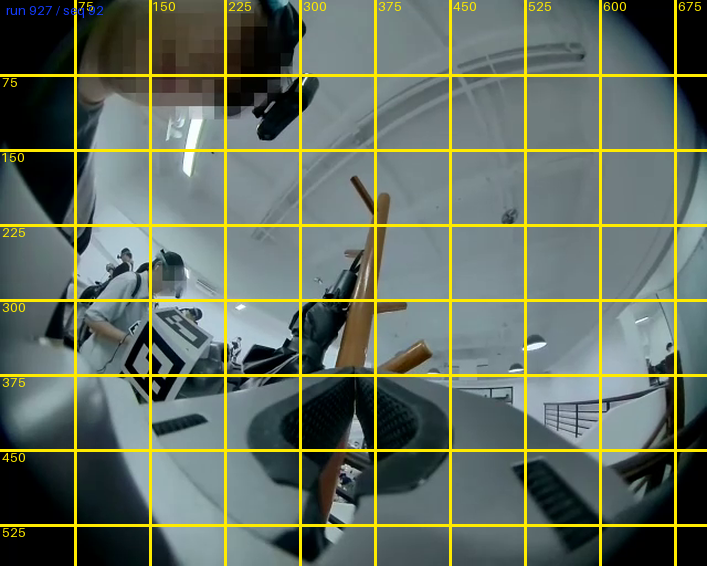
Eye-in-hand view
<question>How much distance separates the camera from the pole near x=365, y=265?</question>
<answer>The depth is 22 centimetres.</answer>
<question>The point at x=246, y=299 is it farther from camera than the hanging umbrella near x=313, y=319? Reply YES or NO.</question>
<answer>YES</answer>
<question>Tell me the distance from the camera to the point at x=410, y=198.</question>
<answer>The point at x=410, y=198 sits about 218 centimetres away.</answer>
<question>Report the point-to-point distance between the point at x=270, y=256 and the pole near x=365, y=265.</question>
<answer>Looks like 387 centimetres.</answer>
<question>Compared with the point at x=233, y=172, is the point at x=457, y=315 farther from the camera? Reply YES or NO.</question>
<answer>YES</answer>
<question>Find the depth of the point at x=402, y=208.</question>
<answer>Its depth is about 234 centimetres.</answer>
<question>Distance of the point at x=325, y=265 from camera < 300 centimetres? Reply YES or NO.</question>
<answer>NO</answer>
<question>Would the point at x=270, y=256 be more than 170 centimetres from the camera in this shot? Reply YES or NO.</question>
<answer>YES</answer>
